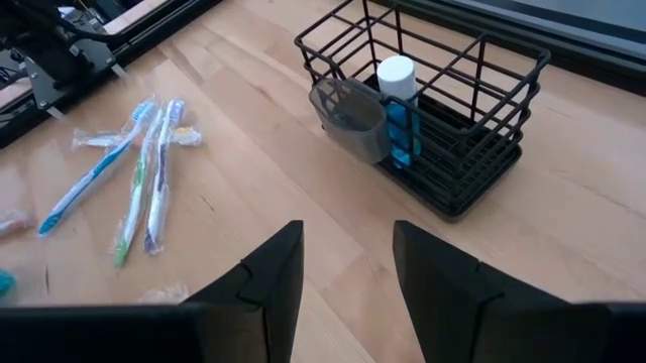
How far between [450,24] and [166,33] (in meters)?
0.430

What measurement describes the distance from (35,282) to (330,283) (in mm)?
295

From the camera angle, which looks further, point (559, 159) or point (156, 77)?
point (156, 77)

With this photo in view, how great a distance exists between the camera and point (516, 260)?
8.48 inches

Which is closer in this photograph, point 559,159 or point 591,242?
point 591,242

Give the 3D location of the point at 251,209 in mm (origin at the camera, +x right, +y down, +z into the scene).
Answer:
(-63, 28, 296)

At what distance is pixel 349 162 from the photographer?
0.967 feet

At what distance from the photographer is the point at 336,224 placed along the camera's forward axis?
0.870 ft

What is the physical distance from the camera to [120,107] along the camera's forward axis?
1.470 feet

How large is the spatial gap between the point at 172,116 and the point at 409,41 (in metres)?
0.281

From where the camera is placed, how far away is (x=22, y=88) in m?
0.552

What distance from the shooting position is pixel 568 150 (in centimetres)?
24.6

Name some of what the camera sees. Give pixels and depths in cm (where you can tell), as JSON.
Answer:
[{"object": "toothbrushing station", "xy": [434, 131]}, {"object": "black wire caddy", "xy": [443, 111]}, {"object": "tabletop", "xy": [261, 172], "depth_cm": 31.6}, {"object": "teal tube", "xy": [400, 111], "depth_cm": 20.5}]

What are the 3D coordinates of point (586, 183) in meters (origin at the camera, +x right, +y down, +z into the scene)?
(0.188, 0.003, 0.230)

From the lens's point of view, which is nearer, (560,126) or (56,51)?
(560,126)

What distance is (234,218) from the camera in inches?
11.62

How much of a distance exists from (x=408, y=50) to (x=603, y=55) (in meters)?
0.167

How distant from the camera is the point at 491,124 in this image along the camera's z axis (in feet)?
0.884
